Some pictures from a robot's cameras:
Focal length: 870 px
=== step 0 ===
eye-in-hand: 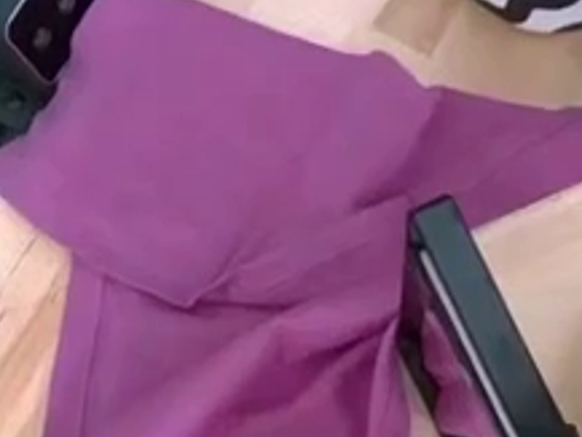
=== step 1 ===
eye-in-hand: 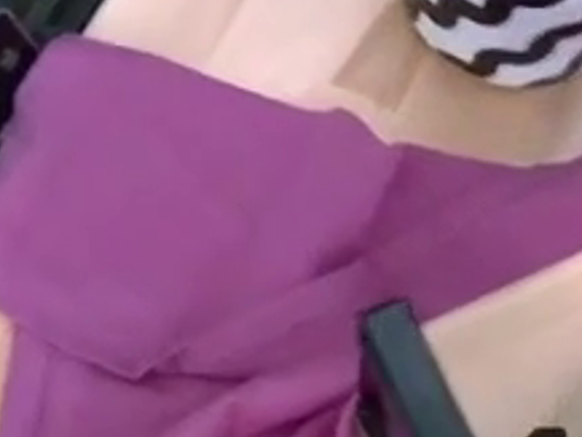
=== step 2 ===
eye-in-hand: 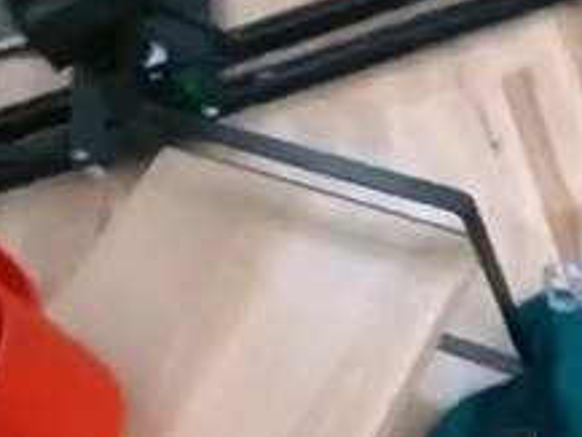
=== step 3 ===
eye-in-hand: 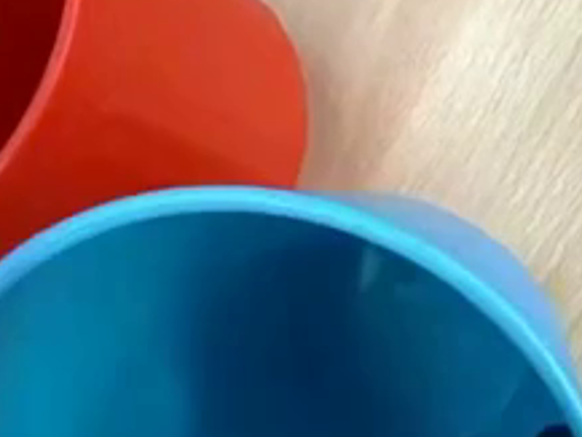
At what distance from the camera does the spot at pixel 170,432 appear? 0.135 m
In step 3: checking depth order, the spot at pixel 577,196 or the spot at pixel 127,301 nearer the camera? the spot at pixel 127,301
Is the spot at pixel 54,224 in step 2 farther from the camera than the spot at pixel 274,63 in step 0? yep
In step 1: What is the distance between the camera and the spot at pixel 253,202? 0.380 m
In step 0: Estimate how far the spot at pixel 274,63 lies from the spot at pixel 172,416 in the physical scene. 0.160 m
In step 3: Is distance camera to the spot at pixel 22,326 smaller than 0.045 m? nope
